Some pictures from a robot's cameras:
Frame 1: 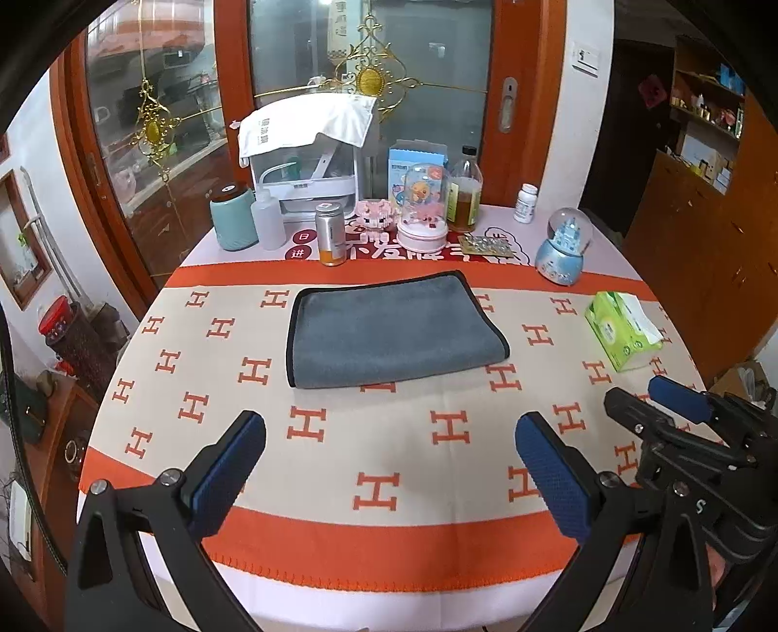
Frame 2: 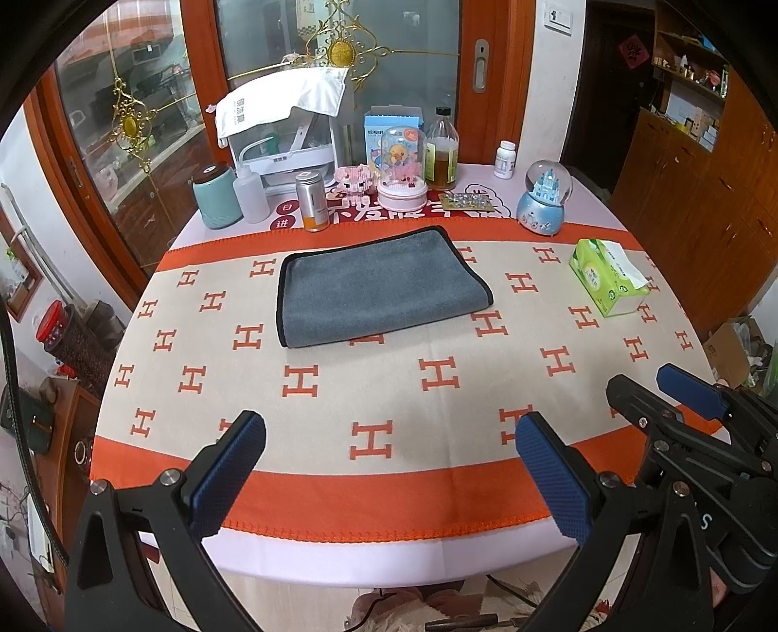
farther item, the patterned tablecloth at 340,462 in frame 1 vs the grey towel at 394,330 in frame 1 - The grey towel.
